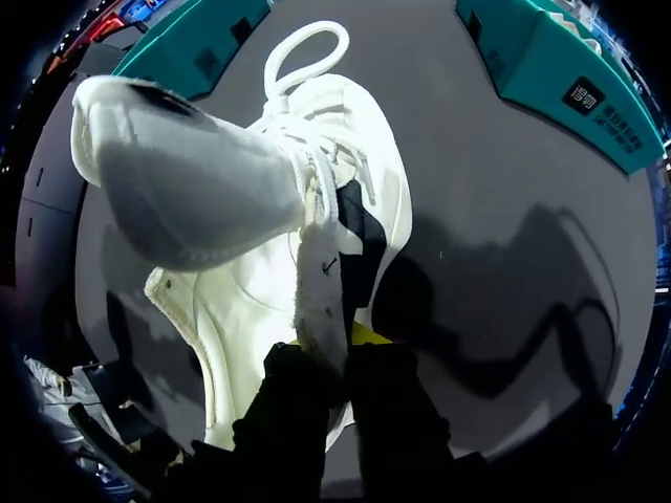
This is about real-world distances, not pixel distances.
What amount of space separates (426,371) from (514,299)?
10.2 cm

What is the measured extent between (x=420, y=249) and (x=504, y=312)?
101 millimetres

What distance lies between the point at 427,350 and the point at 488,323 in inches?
2.34

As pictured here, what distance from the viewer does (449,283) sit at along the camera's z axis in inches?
6.42

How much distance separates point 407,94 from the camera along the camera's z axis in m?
0.190

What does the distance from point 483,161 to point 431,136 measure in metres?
0.056

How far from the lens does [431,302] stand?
16.4cm

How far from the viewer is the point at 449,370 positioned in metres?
0.152

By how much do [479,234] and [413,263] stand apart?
0.065 meters

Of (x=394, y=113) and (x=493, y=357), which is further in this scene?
(x=394, y=113)

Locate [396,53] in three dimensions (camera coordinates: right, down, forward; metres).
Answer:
(0.071, -0.237, 0.200)

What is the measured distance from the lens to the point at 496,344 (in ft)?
0.482

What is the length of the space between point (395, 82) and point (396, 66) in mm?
32

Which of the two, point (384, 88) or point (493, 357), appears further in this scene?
point (384, 88)

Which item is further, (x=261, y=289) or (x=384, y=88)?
(x=384, y=88)

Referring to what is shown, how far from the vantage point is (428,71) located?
191 millimetres

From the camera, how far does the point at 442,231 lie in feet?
0.556

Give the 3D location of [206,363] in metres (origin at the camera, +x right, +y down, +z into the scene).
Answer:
(-0.121, 0.110, 0.151)

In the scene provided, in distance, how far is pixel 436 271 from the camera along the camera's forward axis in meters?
0.166

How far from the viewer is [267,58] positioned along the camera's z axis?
0.766 ft

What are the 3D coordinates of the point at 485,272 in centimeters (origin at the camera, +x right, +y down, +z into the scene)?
(12.3, 2.7, 15.8)
